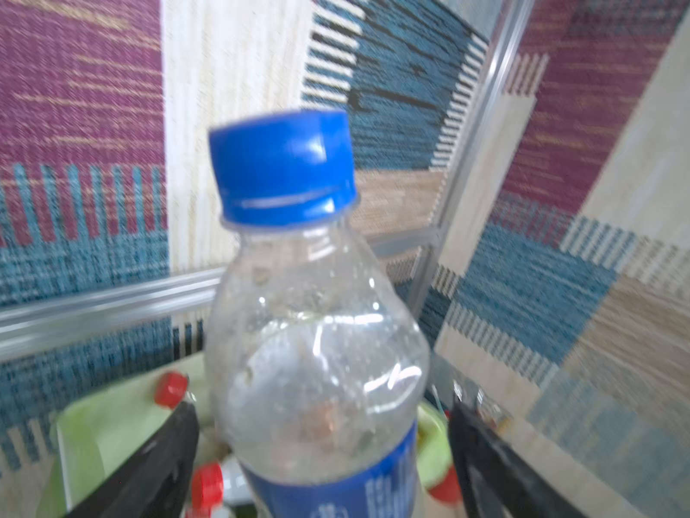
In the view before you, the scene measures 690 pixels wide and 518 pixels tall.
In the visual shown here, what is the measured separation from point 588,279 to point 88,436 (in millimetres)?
707

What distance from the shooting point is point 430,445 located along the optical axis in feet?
0.93

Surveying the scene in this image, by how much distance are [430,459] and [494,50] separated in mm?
607

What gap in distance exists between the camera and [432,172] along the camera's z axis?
1.916 feet

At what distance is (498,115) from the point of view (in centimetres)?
57.2

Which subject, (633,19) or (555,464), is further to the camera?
(555,464)

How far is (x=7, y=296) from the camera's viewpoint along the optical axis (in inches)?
8.67

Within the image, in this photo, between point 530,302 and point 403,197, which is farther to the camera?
point 530,302

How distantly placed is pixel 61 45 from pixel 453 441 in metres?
0.31

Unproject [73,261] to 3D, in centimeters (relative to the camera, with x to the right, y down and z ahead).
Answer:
(-24.5, 0.2, 24.1)

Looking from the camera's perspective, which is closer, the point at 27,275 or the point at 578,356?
the point at 27,275

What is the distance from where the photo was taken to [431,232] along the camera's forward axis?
643 mm

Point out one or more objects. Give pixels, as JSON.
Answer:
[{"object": "clear blue-capped plastic bottle", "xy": [318, 350]}]

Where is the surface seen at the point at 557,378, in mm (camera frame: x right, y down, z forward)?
(396, 208, 585)

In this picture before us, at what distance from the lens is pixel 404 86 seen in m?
0.42

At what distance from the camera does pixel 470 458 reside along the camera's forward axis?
0.09 meters

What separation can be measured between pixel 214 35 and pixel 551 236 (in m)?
0.59

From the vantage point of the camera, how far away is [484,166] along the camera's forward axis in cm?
60.6
